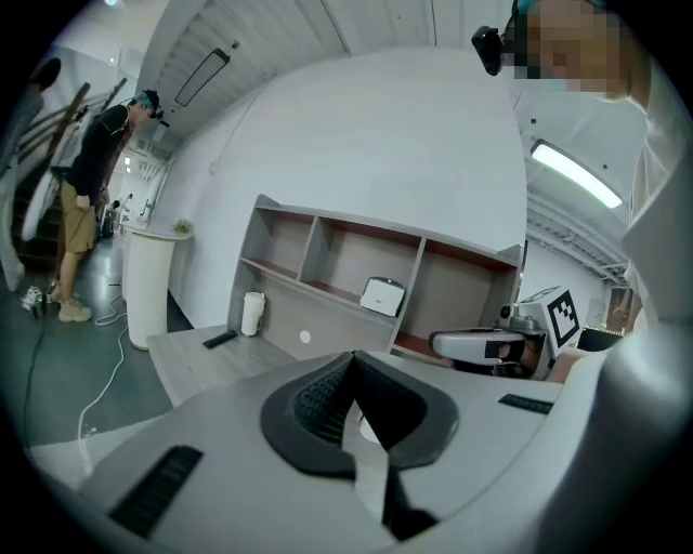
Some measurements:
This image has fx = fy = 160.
[request] Camera-to-pixel column 369, row 170 range, in cm? Answer in a sentence.
[reply] The range from the camera to pixel column 369, row 170 is 57.8 cm.
[request] What distance is there between pixel column 478, row 289 and pixel column 212, row 272, in cm? Answer in a sentence.
[reply] The straight-line distance between pixel column 478, row 289 and pixel column 212, row 272 is 135.8 cm.
[request] Judging by depth only, is pixel column 409, row 265 nearer to the viewer than pixel column 212, row 272?
[reply] yes
[request] By how much does the camera's distance to pixel column 234, row 197 exceed its distance to pixel column 422, row 196, in cm? Answer in a sentence.
[reply] Along the optical axis, pixel column 234, row 197 is offset behind pixel column 422, row 196 by 36.0 cm.
[request] What's the camera's distance to pixel column 313, row 194, in cm? Answer in a sentence.
[reply] Pixel column 313, row 194 lies at roughly 65.5 cm from the camera.
[request] please estimate depth for pixel column 478, row 289
(in cm) Answer in a sentence.
[reply] In camera coordinates, pixel column 478, row 289 has a depth of 42.9 cm.
